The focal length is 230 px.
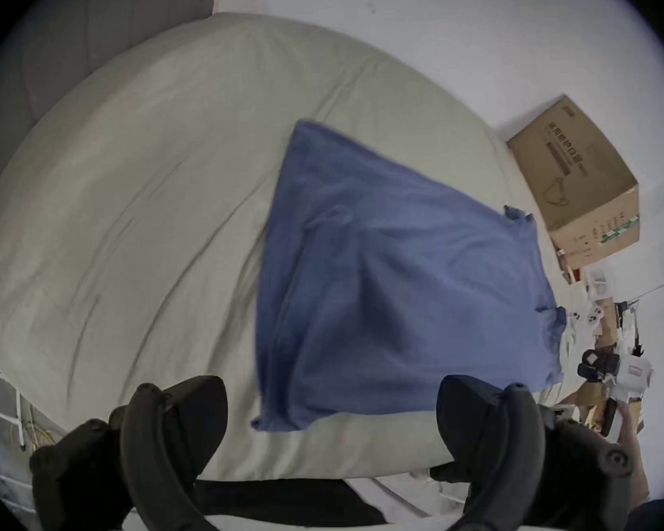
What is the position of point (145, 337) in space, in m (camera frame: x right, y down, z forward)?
(-0.134, 0.050, 0.121)

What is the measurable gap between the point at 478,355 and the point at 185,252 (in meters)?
0.326

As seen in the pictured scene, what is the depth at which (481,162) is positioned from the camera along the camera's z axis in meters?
0.463

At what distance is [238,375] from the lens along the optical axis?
0.139 meters

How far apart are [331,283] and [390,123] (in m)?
0.317

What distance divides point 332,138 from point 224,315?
23.5 centimetres

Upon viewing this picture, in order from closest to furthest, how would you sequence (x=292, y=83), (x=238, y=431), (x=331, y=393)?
(x=238, y=431)
(x=331, y=393)
(x=292, y=83)

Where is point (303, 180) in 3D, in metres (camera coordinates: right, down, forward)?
(-0.029, -0.084, 0.215)

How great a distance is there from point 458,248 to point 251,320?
0.266 meters

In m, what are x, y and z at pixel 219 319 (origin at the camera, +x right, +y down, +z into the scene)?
(-0.081, 0.038, 0.147)

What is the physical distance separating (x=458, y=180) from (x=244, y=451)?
1.561 ft

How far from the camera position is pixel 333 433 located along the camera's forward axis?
0.478 ft

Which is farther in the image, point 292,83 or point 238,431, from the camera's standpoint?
point 292,83

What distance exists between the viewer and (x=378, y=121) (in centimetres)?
32.1

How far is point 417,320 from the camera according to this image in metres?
0.207

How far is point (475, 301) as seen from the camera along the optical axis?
253 millimetres

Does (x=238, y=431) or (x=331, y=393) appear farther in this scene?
(x=331, y=393)

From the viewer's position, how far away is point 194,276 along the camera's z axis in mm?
150

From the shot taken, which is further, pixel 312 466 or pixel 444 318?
pixel 444 318

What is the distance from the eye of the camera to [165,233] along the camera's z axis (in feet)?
0.493

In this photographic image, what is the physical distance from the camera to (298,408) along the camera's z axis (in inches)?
5.64

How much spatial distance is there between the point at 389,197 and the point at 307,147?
0.360ft

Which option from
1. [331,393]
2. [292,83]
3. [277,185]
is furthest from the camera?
[292,83]
